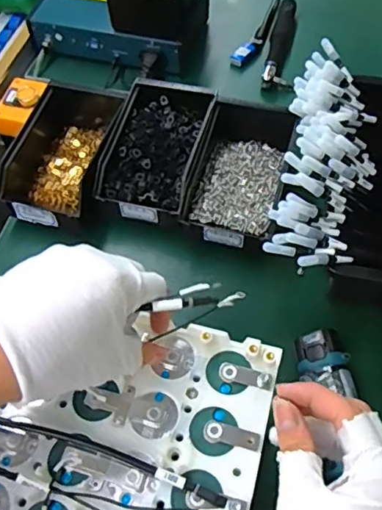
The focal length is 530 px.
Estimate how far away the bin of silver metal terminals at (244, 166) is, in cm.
62.2
